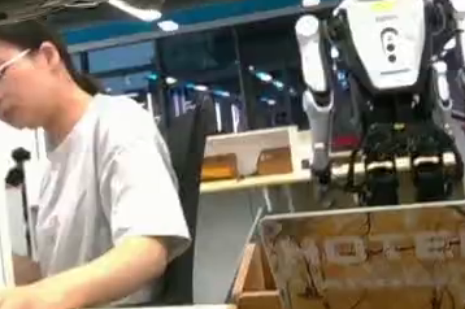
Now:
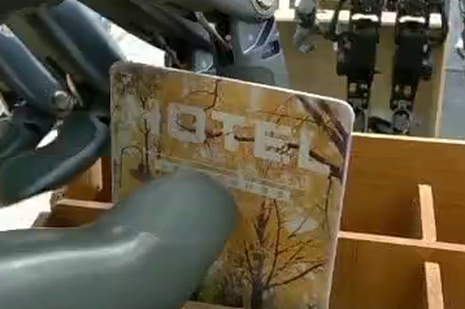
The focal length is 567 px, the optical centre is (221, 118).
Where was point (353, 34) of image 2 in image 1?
[372, 183]
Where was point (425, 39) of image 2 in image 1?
[443, 177]
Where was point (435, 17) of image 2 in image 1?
[448, 155]
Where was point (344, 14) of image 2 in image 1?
[359, 166]
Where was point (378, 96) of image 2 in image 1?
hidden
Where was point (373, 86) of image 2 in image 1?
hidden
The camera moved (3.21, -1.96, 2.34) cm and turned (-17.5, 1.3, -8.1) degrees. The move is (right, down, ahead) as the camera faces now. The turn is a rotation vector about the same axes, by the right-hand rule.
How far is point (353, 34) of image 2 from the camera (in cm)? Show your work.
Match in image 1: (372, 183)
Lens distortion: small
With the camera's turn undone = (372, 183) rotated by (17.5, -1.3, 8.1) degrees = (361, 29)
Shift in x = 361 - 353 = 8 px, too small to triangulate
Depth by eye ≈ 188.4 cm
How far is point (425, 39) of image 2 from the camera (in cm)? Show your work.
Match in image 1: (443, 177)
Lens distortion: small
With the camera's turn undone = (443, 177) rotated by (17.5, -1.3, 8.1) degrees = (432, 33)
Shift in x = 432 - 425 = 7 px, too small to triangulate
Depth by eye ≈ 187.3 cm
